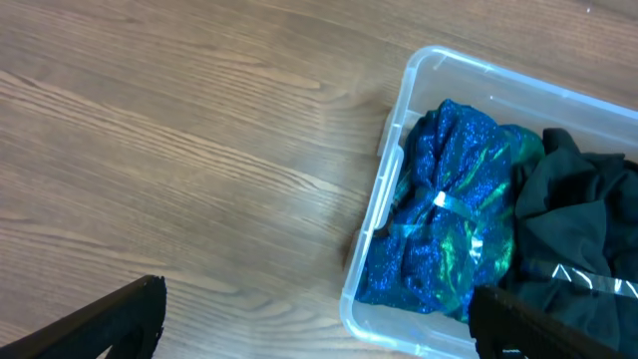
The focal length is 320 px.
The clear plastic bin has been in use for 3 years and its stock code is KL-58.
Q: Estimate how far from the lens the blue fabric at (x=450, y=219) is. In centimetres, please. Just the number.
A: 30.8
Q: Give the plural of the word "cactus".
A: The plural of "cactus" is "cacti" or "cactuses".
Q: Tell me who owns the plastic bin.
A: Can't tell from the photo
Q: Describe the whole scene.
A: A clear plastic bin sits on a brown wood-grain surface, holding a blue patterned fabric bundle and a darker one beside it. Shiny clear strips run across the bundles. Two dark gripper fingers reach in from the bottom of the view.
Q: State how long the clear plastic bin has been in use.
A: 3 years
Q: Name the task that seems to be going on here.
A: Handling bundled fabric in a bin
